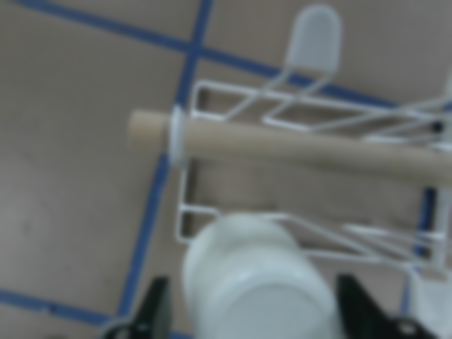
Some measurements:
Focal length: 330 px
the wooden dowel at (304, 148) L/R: right
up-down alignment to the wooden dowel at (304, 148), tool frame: 7.0 centimeters up
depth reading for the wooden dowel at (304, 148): 10.7 centimeters
